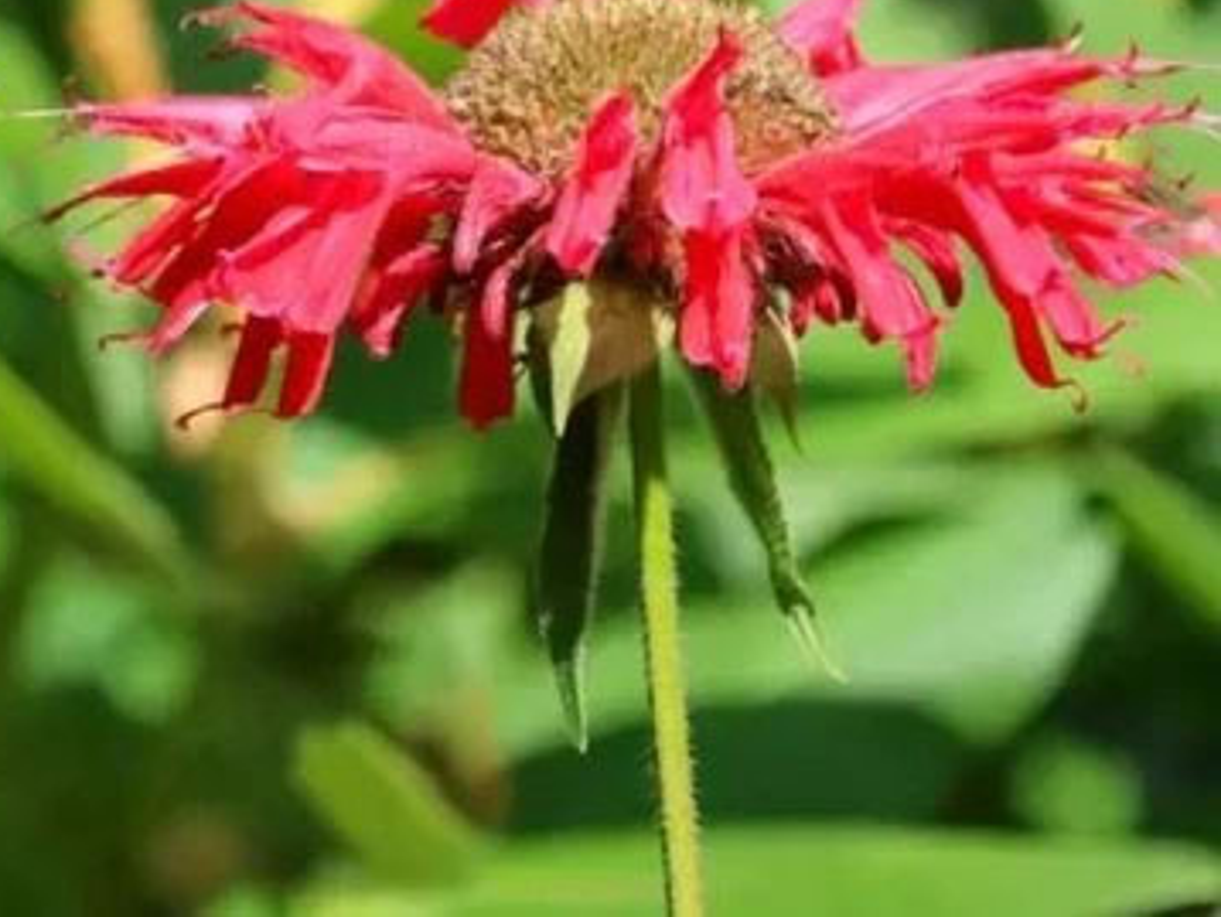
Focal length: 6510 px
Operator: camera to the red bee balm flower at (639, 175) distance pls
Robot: 52.6 centimetres.
